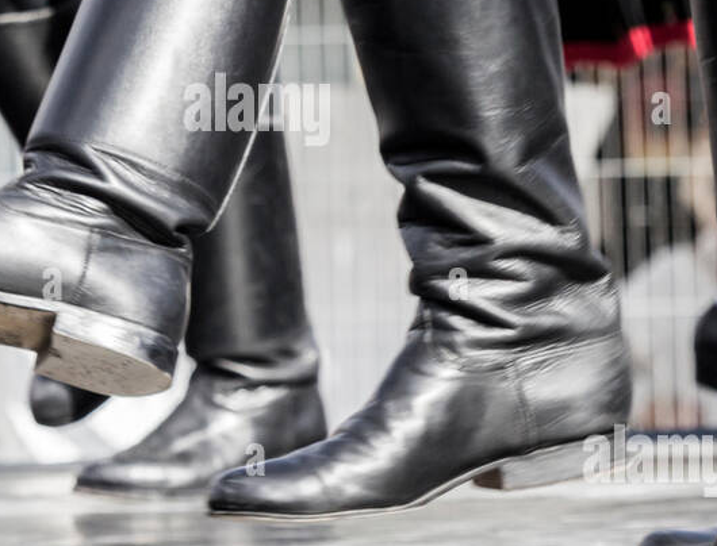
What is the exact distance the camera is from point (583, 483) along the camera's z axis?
20.2ft

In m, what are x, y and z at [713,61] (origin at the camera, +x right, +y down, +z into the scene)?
(0.25, -0.15, 3.43)

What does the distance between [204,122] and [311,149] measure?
12.0 metres

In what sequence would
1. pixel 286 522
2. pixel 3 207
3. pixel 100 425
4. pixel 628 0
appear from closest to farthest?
pixel 3 207 < pixel 286 522 < pixel 628 0 < pixel 100 425

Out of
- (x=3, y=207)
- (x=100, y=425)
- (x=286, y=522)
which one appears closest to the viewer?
(x=3, y=207)

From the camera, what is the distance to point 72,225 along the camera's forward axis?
12.0 ft

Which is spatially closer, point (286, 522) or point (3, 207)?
point (3, 207)

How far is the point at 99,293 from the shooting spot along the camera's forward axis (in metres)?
3.65

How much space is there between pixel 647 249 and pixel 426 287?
11016 millimetres

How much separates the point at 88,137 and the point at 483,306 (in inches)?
21.5

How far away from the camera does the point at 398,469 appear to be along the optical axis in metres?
3.97

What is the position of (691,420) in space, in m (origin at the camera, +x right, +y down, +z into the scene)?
(1.08, 0.48, 15.48)

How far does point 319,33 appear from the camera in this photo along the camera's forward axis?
16222 mm

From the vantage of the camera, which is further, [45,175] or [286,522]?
[286,522]

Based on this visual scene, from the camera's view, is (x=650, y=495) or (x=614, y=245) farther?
(x=614, y=245)

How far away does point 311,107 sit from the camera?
1649cm

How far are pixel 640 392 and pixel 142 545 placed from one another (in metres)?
10.4

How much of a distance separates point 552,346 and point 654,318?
1053 centimetres

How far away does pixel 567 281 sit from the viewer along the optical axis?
4.28 meters

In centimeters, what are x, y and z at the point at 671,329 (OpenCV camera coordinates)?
(95, 17, 1458)

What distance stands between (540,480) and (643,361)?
1075cm

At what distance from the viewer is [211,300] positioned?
19.6 feet

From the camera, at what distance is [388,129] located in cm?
416
